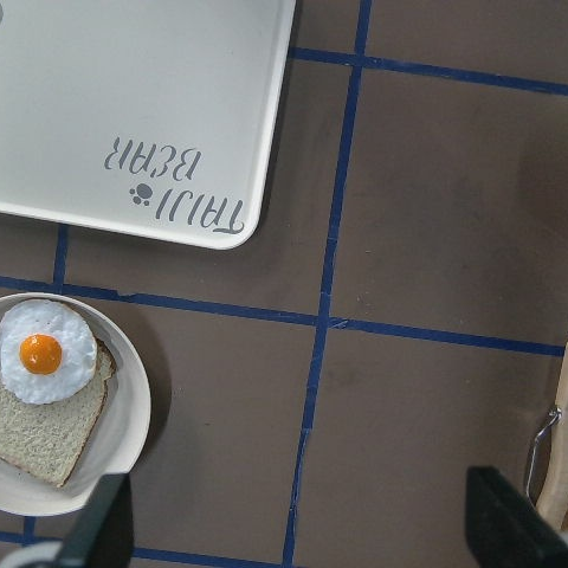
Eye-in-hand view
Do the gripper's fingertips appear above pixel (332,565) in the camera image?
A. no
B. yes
B
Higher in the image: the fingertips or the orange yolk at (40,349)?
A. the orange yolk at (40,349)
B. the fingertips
A
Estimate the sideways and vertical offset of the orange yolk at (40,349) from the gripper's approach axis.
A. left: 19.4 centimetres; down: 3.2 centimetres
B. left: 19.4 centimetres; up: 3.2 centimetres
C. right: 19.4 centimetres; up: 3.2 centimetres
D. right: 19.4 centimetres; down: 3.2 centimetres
A
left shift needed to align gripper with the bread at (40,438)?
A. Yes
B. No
A
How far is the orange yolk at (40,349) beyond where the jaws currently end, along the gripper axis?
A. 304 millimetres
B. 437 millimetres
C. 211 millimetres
A
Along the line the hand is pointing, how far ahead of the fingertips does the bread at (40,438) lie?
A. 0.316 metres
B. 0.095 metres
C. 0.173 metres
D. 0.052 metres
A
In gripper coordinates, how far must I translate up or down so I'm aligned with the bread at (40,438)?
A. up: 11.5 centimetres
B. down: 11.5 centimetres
B
